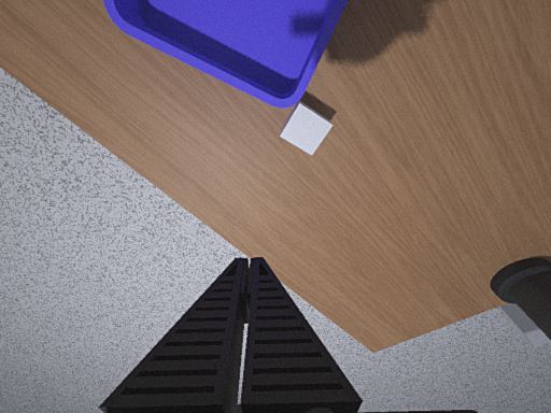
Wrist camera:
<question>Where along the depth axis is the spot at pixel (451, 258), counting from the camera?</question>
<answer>37.1 cm.</answer>
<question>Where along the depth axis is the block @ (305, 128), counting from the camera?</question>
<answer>24.6 cm.</answer>
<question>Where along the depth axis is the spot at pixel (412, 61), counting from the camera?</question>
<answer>23.4 cm.</answer>
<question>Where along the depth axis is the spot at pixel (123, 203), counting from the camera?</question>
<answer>105.5 cm.</answer>
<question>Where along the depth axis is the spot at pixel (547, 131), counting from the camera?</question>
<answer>26.6 cm.</answer>
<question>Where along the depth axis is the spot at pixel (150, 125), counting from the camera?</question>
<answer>27.2 cm.</answer>
